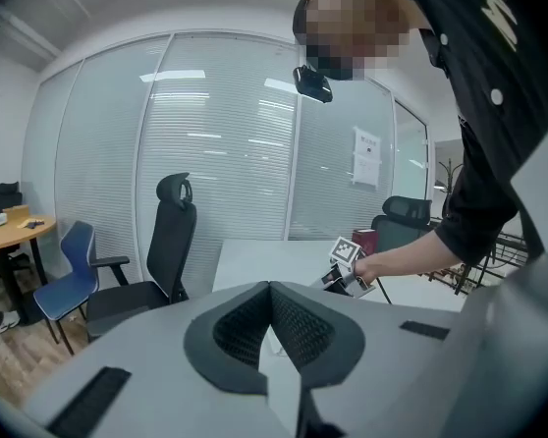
Please determine how far apart the surface at <231, 260> and the surface at <255, 216> are.
38.2 cm
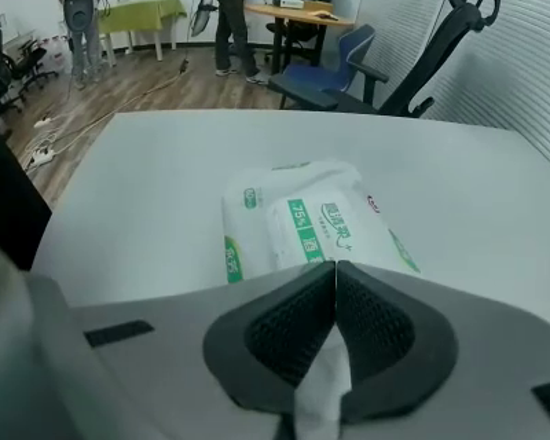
Please determine how far apart the surface at <294, 54> and the pack at <304, 212> are.
305.3 cm
